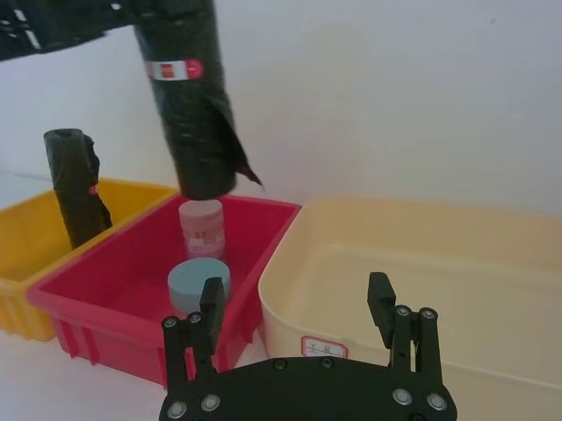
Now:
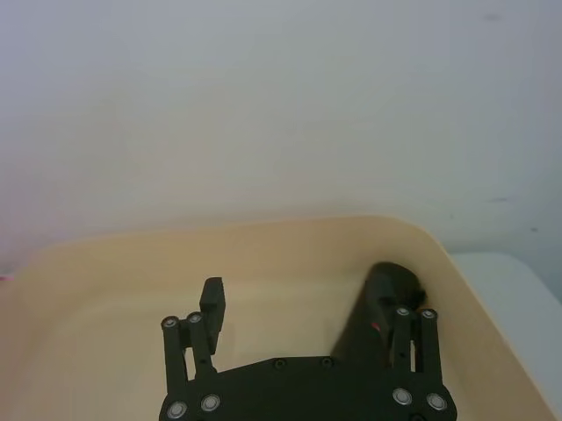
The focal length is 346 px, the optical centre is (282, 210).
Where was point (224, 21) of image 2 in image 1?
[494, 57]
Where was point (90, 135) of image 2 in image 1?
[359, 125]
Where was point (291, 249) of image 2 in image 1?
[498, 237]
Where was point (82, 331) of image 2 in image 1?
[326, 260]
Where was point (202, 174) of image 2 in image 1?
[430, 168]
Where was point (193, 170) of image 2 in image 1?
[424, 164]
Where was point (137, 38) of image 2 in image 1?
[424, 63]
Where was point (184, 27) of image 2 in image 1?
[462, 59]
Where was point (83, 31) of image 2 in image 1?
[389, 55]
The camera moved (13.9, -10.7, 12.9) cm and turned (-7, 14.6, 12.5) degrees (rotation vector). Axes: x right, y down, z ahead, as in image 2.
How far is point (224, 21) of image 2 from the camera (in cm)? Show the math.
In image 1: (494, 57)
Lens distortion: small
With the camera's turn undone = (494, 57) rotated by (7, -14.6, -12.5) degrees = (358, -10)
Shift in x = 358 - 224 = 134 px
Pixels from centre = 358 - 282 = 76 px
Depth = (focal length * move right - pixels from centre * move ahead) / shift = (346 * 13.9 - 76 * 12.9) / 134 = (4809.4 - 980.4) / 134 = 3829 / 134 = 28.6 cm
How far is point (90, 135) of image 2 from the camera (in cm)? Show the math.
In image 1: (359, 125)
Lens distortion: small
With the camera's turn undone = (359, 125) rotated by (7, -14.6, -12.5) degrees = (246, 75)
Shift in x = 246 - 90 = 156 px
Pixels from centre = 246 - 282 = -36 px
Depth = (focal length * move right - pixels from centre * move ahead) / shift = (346 * 13.9 - (-36) * 12.9) / 156 = (4809.4 - (-464.4)) / 156 = 5273.8 / 156 = 33.8 cm
